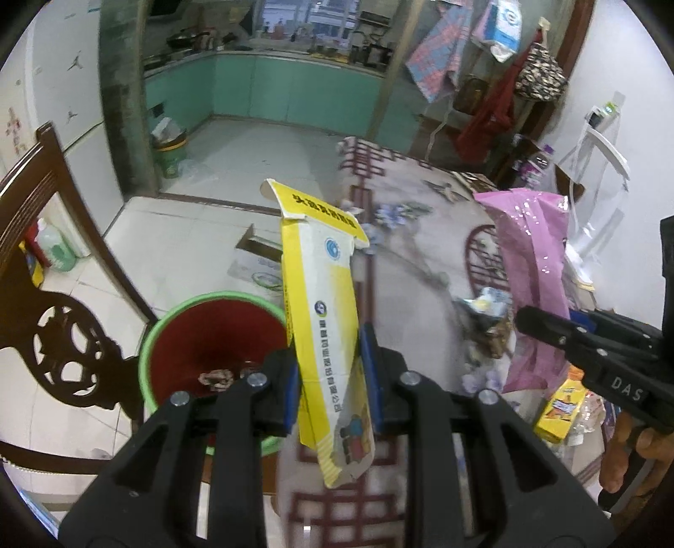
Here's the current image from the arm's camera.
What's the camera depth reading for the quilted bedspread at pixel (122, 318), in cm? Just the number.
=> Not in this picture.
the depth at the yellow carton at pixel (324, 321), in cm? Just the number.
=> 10.1
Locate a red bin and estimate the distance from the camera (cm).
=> (211, 337), 41.7 cm
